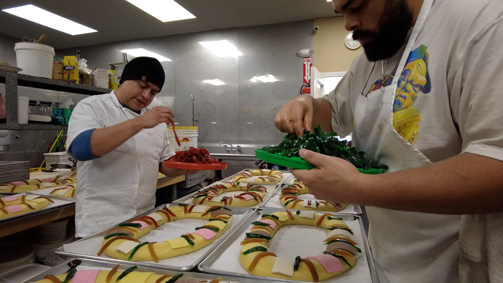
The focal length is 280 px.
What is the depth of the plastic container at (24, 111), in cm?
242.8
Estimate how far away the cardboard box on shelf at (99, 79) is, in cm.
300.4
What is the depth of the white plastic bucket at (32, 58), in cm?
227.1
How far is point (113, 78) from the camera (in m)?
3.34
